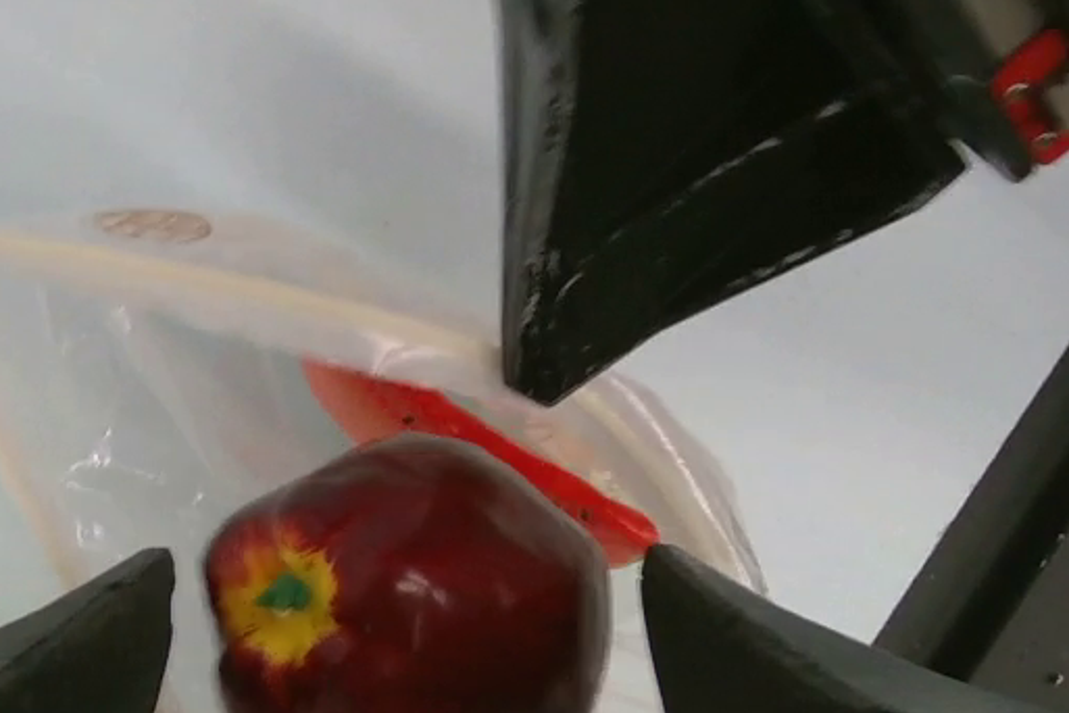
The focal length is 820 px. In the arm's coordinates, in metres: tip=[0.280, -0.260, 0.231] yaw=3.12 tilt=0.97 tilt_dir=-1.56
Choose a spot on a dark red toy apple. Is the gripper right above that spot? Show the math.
Dark red toy apple: pixel (413, 607)
Going straight down, the gripper lands at: (407, 566)
Gap right in the image: about 0.002 m
Gap up in the image: about -0.007 m
Image right, in the arm's axes = (cos(yaw), sin(yaw)) = (cos(3.12), sin(3.12)) = (-1.000, 0.022)
Image up, in the arm's axes = (-sin(yaw), cos(yaw)) = (-0.022, -1.000)
Move = gap right * image right + gap up * image up = 0.002 * (-1.000, 0.022) + (-0.007) * (-0.022, -1.000) = (-0.002, 0.007) m
Target = tip + move = (0.280, -0.260) + (-0.002, 0.007) = (0.278, -0.253) m
Distance to move = sqrt((-0.002)^2 + 0.007^2) = 0.007 m
Lined up (within 0.02 m)? 0.007 < 0.02, so yes
